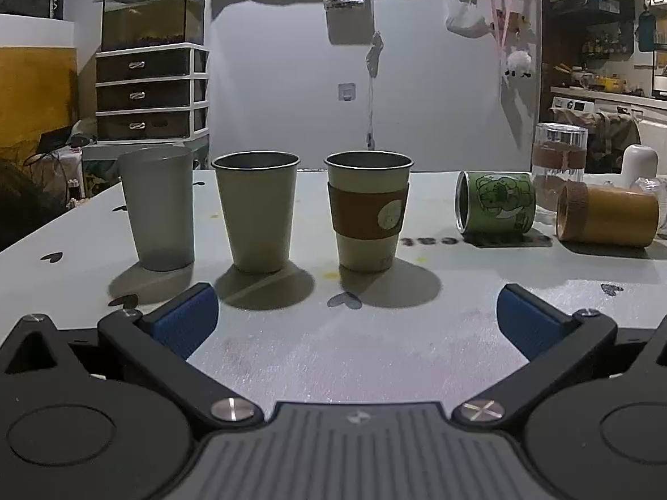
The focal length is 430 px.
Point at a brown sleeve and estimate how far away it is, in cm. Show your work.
Position in the image: (368, 211)
Endpoints: (331, 211), (403, 213)
Span in pixels = sqrt((403 - 331)**2 + (213 - 211)**2) = 72 px
Actual span ~ 6.5 cm
Distance from the camera = focal length * actual span / span in pixels = 430 * 6.5 / 72 = 38.8 cm
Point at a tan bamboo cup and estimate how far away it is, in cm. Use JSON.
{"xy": [607, 214], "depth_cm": 40.9}
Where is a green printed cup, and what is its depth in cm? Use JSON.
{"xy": [497, 203], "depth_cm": 44.7}
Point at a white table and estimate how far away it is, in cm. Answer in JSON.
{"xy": [358, 341], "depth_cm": 28.2}
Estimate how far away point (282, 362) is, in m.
0.257
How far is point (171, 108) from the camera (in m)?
1.100
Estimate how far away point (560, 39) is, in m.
3.189
